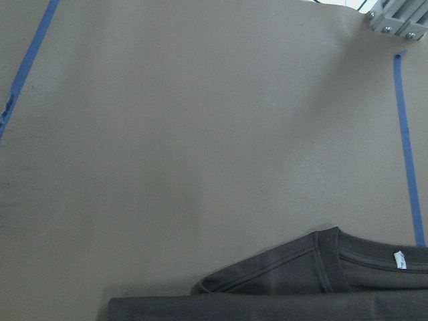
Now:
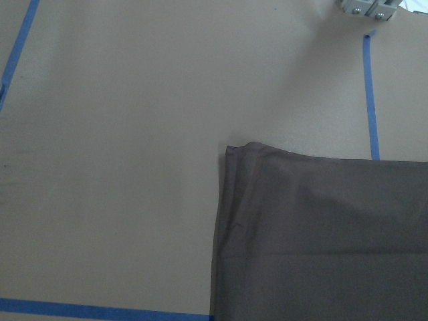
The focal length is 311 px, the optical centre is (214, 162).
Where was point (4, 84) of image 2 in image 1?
[13, 94]
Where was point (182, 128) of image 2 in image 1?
[204, 148]
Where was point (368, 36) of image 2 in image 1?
[399, 56]
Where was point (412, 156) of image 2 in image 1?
out of view
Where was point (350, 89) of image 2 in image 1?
[382, 110]
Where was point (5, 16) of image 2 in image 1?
[18, 23]
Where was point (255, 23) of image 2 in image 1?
[281, 39]
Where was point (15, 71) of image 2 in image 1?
[26, 80]
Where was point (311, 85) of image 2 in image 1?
[341, 105]
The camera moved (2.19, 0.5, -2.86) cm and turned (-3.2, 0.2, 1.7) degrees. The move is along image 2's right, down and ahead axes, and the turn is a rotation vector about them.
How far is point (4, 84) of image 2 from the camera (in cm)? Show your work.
In image 1: (13, 94)
Lens distortion: small
Corrected for the turn = (13, 94) rotated by (3.2, -0.2, -1.7) degrees = (7, 82)
Disparity in x = 7 - 4 = 3 px, too small to triangulate
Depth: about 31.1 cm
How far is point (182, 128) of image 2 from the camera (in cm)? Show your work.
In image 1: (204, 148)
Lens distortion: small
Corrected for the turn = (204, 148) rotated by (3.2, -0.2, -1.7) degrees = (202, 131)
Disparity in x = 202 - 182 = 20 px
Pixels from centre = 202 - 214 = -12 px
Depth = (focal length * move right - pixels from centre * move ahead) / disparity = (311 * 2.19 - (-12) * (-2.86)) / 20 = (681.09 - 34.32) / 20 = 646.77 / 20 = 32.3 cm
